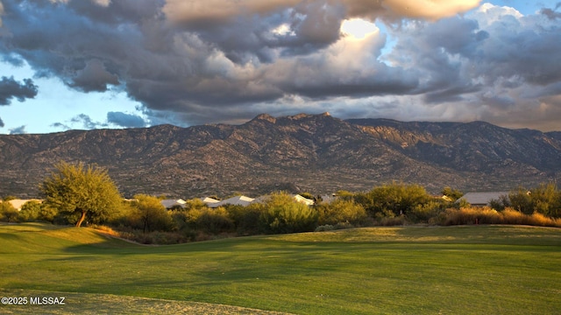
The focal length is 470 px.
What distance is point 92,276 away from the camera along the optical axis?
16.5 m

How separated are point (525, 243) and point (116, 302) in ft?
75.9

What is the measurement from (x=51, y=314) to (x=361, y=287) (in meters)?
7.86

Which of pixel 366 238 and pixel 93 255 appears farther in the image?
pixel 366 238

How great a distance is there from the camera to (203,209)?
75.3 metres

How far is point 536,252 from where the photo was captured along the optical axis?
20.3 m

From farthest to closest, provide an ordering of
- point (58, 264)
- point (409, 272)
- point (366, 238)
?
point (366, 238) > point (58, 264) > point (409, 272)

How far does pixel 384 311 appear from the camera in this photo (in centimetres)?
1053

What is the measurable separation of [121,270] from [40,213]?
195 feet

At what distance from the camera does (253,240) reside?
37.2 metres

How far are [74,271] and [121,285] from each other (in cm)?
453

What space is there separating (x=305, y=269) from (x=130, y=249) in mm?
22839

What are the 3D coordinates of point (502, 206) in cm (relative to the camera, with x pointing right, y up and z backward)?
(2459, -548, -5241)

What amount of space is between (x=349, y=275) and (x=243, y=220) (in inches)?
2141

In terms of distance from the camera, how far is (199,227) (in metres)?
67.9

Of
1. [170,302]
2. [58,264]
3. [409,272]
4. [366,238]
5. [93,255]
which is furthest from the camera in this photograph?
[366,238]

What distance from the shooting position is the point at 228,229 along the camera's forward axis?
67.9 meters

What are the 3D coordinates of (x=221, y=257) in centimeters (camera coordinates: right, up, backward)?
(-283, -480, -2264)

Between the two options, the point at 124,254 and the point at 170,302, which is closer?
the point at 170,302

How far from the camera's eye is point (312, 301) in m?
11.6

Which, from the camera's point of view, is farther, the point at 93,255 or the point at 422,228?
the point at 422,228

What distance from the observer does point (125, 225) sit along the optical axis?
65188 mm

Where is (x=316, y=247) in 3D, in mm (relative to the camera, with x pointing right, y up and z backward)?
(2214, -5467, -28812)
